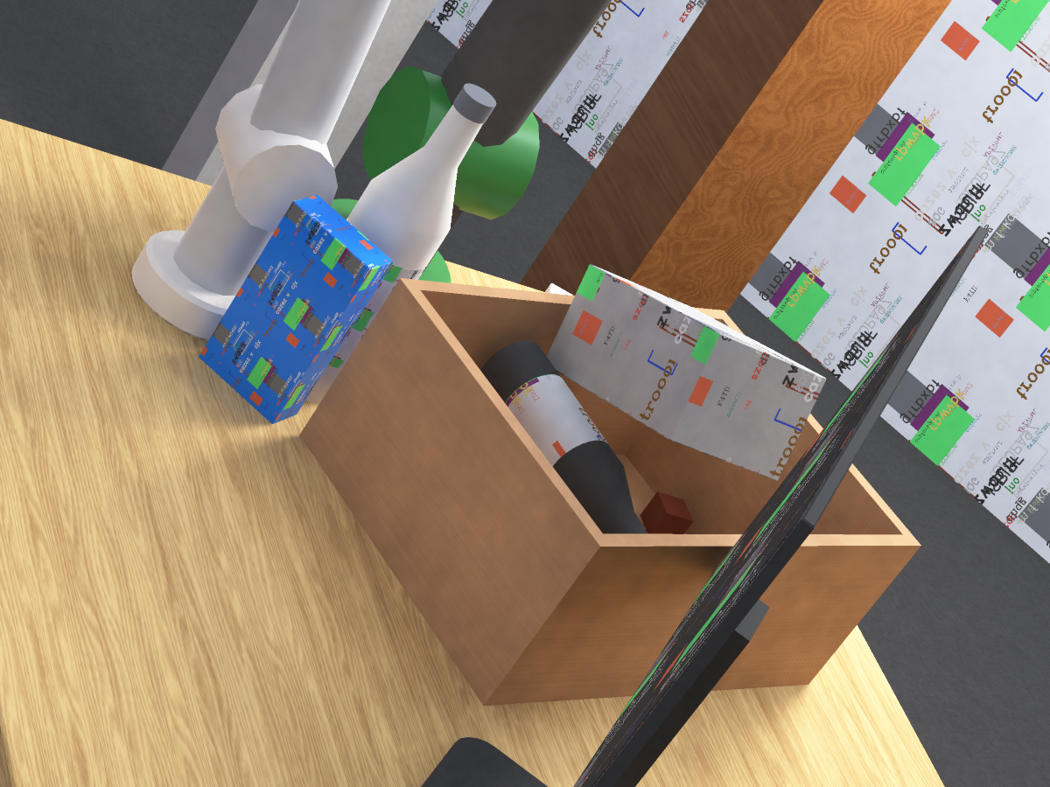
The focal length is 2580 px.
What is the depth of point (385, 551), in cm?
203.2
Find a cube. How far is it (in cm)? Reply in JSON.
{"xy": [666, 515], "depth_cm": 227.2}
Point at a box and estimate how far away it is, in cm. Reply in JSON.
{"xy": [295, 309], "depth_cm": 206.5}
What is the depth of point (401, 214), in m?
2.070
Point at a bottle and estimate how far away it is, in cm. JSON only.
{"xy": [563, 435], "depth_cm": 207.3}
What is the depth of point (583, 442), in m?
2.069
